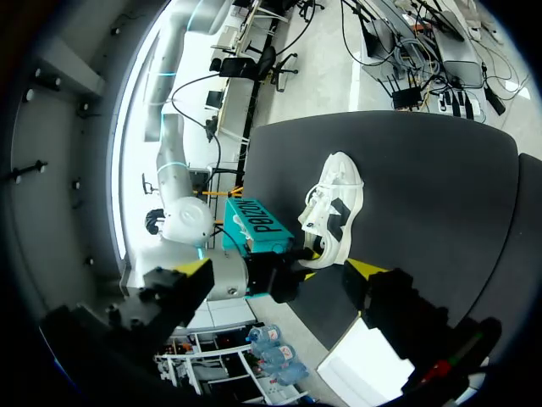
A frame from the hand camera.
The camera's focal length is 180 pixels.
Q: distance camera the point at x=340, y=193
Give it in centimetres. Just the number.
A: 37.2
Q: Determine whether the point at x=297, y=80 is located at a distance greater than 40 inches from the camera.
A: yes
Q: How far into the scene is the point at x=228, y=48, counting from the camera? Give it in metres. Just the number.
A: 2.411
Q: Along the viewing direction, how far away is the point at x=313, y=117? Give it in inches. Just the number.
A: 21.7
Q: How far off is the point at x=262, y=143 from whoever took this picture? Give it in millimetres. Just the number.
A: 922
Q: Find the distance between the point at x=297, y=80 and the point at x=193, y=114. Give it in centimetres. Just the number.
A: 186.1
